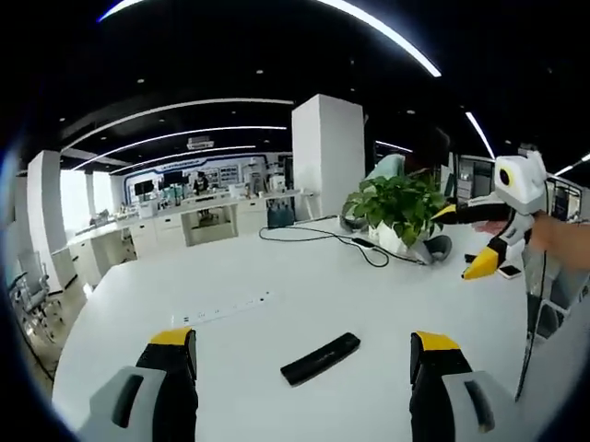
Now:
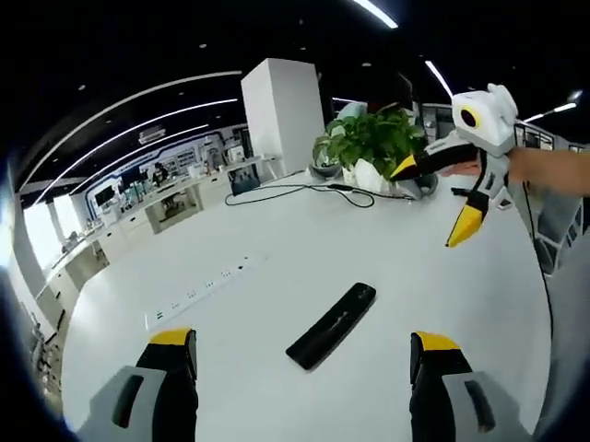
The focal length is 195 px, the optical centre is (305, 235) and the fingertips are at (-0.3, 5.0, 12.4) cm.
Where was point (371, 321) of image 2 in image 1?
[352, 363]
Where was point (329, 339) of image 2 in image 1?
[315, 368]
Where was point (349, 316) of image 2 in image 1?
[335, 355]
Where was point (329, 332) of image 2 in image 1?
[316, 363]
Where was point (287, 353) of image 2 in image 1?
[281, 370]
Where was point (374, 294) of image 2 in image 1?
[358, 343]
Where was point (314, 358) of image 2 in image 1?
[300, 378]
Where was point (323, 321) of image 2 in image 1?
[315, 354]
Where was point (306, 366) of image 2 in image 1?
[292, 383]
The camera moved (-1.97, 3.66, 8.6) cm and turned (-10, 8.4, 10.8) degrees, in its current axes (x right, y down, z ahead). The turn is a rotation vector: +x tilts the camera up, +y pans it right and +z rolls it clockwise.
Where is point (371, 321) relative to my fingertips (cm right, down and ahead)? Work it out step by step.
Same point in image 1: (352, 363)
Lens distortion: too large to triangulate
Estimated depth ≈ 23.1 cm
Right of the camera ≈ 8.9 cm
Down from the camera ≈ 11.5 cm
From the fingertips = (right, down, depth) - fingertips = (8.9, 11.5, 23.1) - (-0.3, 5.0, 12.4) = (9.2, 6.5, 10.7) cm
Would closing now pinch that exact spot? no
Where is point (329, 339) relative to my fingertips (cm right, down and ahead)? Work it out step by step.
Same point in image 1: (315, 368)
Lens distortion: too large to triangulate
Estimated depth ≈ 21.1 cm
Right of the camera ≈ 2.9 cm
Down from the camera ≈ 12.5 cm
From the fingertips = (right, down, depth) - fingertips = (2.9, 12.5, 21.1) - (-0.3, 5.0, 12.4) = (3.2, 7.5, 8.7) cm
Would closing now pinch that exact spot? no
